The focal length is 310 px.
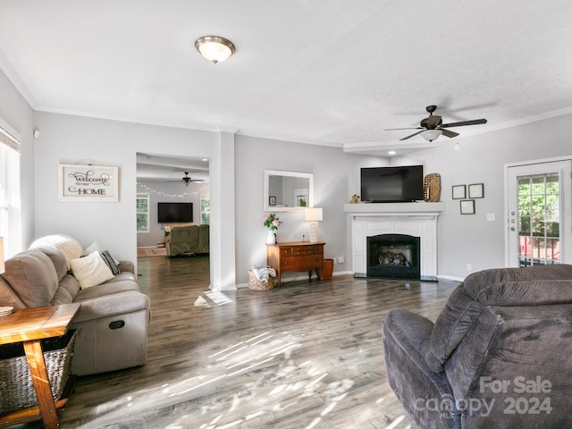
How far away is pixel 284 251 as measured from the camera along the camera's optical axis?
199 inches

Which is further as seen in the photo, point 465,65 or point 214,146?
point 214,146

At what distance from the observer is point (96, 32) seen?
2.32 m

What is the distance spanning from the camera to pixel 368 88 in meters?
3.43

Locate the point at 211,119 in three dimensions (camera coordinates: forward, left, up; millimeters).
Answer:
(4496, 1091, 1392)

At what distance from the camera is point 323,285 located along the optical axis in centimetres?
523

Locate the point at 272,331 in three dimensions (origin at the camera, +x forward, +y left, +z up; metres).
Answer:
(3.19, 0.14, -1.21)

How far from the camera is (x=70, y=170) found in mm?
3973

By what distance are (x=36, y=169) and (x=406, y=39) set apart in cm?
436

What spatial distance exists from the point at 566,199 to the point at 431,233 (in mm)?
2014

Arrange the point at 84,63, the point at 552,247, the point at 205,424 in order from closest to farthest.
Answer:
the point at 205,424
the point at 84,63
the point at 552,247

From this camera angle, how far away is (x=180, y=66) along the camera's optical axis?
288 cm

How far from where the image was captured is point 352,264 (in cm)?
618

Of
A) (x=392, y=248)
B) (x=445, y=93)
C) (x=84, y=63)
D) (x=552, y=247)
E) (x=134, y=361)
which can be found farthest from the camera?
(x=392, y=248)

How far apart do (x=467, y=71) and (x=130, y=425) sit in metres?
3.92

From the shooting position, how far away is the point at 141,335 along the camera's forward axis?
7.79 feet

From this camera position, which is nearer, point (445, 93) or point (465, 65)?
point (465, 65)

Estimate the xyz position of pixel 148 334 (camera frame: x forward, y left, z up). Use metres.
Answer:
(3.10, 1.38, -1.21)

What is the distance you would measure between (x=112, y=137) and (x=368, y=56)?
350 cm

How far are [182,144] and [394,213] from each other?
12.9 feet

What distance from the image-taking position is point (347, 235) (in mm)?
6148

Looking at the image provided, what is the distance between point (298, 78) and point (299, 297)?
2941mm

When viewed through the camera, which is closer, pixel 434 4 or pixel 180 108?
pixel 434 4
